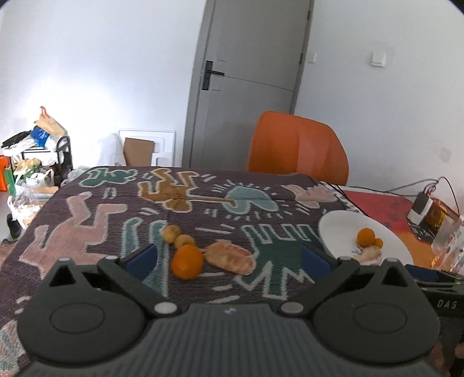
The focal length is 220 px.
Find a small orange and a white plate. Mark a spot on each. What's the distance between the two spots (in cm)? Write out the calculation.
Small orange: at (187, 261), depth ~ 23.7 cm
White plate: at (339, 227), depth ~ 36.9 cm
Difference across the image ~ 25.7 cm
Depth difference = 36.9 - 23.7 = 13.2 cm
Total distance = sqrt(difference across the image**2 + depth difference**2) = sqrt(25.7**2 + 13.2**2) = 28.9 cm
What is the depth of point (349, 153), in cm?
113.2
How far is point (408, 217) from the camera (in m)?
0.531
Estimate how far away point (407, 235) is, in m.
0.439
